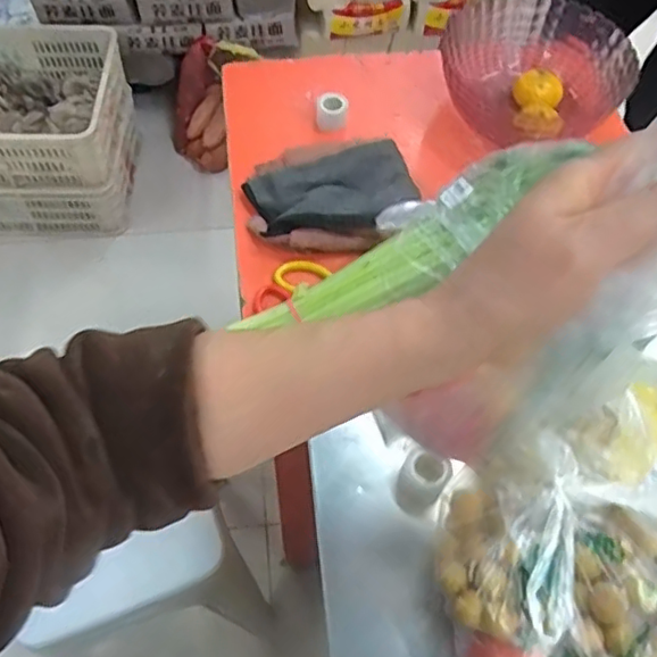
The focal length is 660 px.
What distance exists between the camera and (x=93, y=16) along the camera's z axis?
1.846m

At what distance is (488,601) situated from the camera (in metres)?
0.477

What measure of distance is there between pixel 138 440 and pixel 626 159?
253 mm

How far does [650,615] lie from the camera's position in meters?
0.457

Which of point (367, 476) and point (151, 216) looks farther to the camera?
point (151, 216)

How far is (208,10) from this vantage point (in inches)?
73.77

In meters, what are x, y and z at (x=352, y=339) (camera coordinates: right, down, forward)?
(0.011, 0.005, 0.304)

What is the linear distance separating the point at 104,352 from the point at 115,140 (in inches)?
63.90

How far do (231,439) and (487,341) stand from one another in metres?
0.130

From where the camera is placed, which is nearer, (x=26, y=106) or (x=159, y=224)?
(x=26, y=106)

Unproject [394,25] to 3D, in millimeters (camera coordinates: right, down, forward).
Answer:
(201, -914, 1999)

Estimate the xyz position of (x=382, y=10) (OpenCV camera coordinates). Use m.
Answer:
(0.159, -0.938, 1.956)

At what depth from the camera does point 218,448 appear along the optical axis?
323mm

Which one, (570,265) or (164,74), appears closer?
(570,265)

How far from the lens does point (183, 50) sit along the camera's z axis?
197.2 cm

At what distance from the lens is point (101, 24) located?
1.867 metres

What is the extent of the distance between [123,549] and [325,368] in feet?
2.273

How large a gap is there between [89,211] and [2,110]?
35.1 centimetres

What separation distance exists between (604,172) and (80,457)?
263mm

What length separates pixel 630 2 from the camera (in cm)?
137.0

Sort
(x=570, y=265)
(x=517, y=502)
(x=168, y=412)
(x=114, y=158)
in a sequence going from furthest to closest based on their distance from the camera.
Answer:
(x=114, y=158) → (x=517, y=502) → (x=168, y=412) → (x=570, y=265)

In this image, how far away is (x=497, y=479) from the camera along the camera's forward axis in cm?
49.6

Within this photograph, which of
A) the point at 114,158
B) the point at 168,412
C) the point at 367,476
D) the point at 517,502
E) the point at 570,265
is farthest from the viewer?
the point at 114,158
